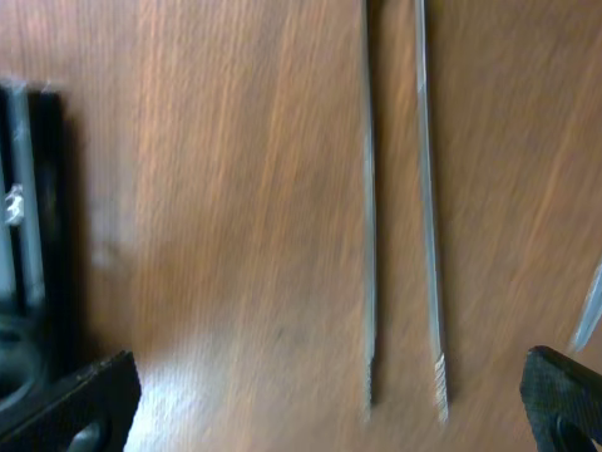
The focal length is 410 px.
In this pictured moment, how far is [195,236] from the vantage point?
201 mm

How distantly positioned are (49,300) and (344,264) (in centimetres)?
13.9

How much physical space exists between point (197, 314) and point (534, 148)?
180 mm

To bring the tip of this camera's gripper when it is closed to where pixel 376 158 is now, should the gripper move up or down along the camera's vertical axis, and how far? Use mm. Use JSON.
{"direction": "up", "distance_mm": 64}

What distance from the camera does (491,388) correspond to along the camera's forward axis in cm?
21.1

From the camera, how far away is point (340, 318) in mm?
207

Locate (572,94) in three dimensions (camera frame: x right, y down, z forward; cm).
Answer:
(11.5, -5.6, 16.3)

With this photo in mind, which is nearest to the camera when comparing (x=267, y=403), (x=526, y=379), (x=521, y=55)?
(x=526, y=379)

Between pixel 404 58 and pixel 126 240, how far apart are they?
0.154 metres

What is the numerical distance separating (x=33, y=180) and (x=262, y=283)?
108 millimetres

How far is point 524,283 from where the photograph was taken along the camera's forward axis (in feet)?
0.626

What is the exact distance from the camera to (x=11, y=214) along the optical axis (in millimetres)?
182

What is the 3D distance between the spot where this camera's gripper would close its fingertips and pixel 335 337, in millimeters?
118

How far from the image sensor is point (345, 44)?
0.167 metres

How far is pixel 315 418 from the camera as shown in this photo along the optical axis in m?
0.228

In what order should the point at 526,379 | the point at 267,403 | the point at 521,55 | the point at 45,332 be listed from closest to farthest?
1. the point at 526,379
2. the point at 521,55
3. the point at 45,332
4. the point at 267,403

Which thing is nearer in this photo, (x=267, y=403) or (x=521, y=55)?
(x=521, y=55)

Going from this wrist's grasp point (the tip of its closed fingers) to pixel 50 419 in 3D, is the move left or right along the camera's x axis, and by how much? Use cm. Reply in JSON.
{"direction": "left", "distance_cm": 4.8}

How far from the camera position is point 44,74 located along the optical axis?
0.184m

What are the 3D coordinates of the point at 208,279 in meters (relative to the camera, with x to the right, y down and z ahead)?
(-0.045, 0.027, 0.207)

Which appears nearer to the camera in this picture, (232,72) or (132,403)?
(132,403)

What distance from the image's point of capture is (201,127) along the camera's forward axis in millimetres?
184

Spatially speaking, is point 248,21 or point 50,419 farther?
point 248,21

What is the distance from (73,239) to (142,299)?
4.4 centimetres

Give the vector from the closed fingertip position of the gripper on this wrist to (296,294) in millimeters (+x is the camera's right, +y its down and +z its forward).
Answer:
(-9, 0, 110)

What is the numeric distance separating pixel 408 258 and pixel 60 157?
167 millimetres

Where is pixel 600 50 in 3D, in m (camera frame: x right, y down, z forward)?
(0.123, -0.072, 0.157)
